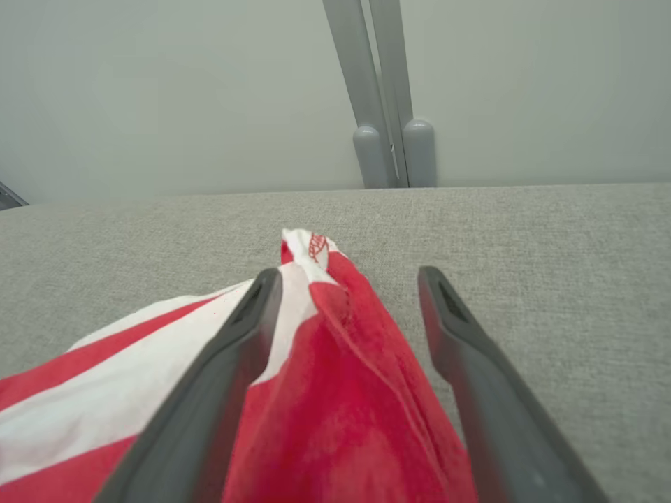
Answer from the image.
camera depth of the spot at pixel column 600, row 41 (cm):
31.6
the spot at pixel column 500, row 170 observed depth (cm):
45.2
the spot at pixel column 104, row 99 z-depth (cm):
50.7
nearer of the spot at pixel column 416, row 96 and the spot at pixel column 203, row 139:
spot at pixel column 416, row 96
